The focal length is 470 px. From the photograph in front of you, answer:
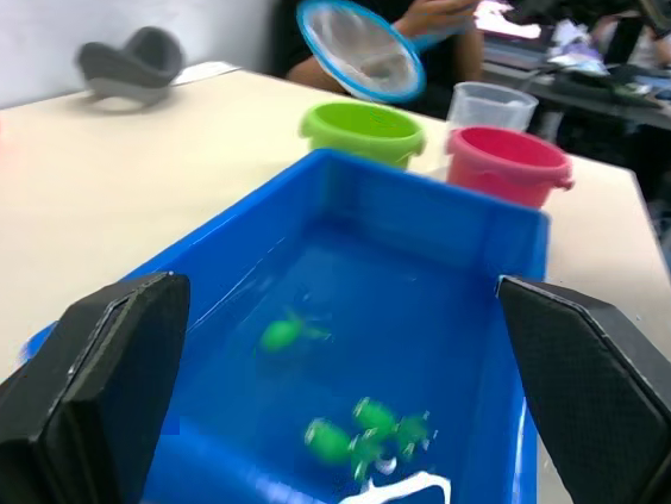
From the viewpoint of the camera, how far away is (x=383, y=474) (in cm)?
22.6

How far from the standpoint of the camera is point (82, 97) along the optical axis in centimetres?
71.6

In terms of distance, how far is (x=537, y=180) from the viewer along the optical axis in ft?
1.345

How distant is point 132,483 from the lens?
0.225ft

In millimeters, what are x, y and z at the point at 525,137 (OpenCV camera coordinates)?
(204, -123, 509)

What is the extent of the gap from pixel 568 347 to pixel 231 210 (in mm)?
256

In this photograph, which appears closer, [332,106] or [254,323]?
[254,323]

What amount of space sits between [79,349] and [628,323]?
0.080m

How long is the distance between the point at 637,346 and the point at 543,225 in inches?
11.94

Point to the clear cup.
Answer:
[493, 103]

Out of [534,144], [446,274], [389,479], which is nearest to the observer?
[389,479]

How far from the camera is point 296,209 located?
381 mm

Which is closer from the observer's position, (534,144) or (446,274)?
(446,274)

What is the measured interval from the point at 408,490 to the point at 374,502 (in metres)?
0.018

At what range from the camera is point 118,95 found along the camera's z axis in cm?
67.9

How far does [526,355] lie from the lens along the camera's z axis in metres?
0.091

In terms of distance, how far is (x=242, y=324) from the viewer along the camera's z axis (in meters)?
0.302

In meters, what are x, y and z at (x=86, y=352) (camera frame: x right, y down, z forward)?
(-0.034, 0.013, 0.063)
